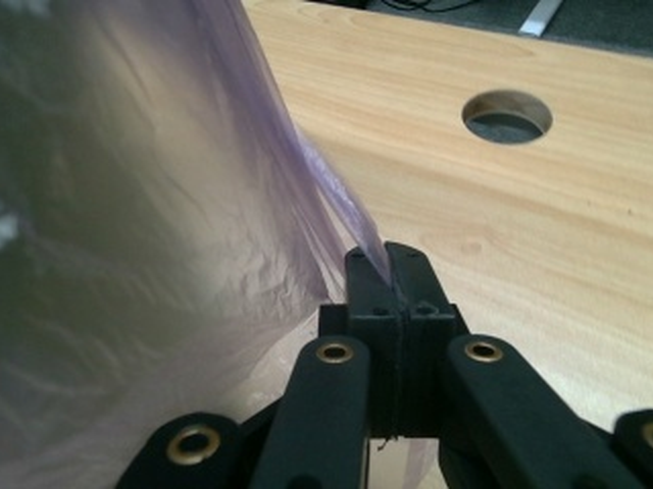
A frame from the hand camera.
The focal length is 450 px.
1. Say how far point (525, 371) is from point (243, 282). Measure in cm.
14.2 cm
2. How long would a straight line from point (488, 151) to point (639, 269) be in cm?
9.2 cm
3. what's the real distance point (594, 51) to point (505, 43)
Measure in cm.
5.6 cm
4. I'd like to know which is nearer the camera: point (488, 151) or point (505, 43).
point (488, 151)
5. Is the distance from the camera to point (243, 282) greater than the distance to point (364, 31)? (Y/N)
N
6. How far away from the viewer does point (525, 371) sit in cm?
6.3 cm
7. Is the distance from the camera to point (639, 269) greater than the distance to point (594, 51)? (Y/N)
N
